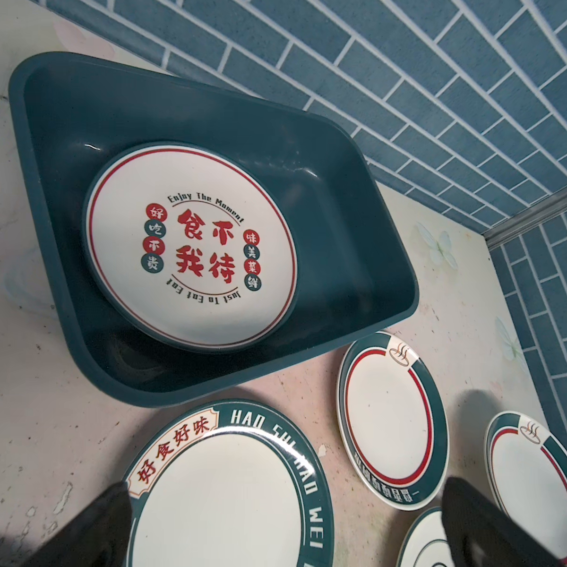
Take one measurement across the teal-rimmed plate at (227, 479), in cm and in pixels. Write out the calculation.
Actual span: about 16.4 cm
Edges: (127, 483), (326, 483)
Span in the image = 326 - 127 = 199 px
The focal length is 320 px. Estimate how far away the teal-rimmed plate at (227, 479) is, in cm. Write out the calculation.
Distance = focal length * actual span / span in the image = 320 * 16.4 / 199 = 26.4 cm
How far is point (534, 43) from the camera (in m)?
0.40
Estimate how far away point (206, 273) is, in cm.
29.6
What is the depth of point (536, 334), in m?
0.70
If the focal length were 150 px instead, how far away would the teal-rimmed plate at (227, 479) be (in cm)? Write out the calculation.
Distance = focal length * actual span / span in the image = 150 * 16.4 / 199 = 12.4 cm
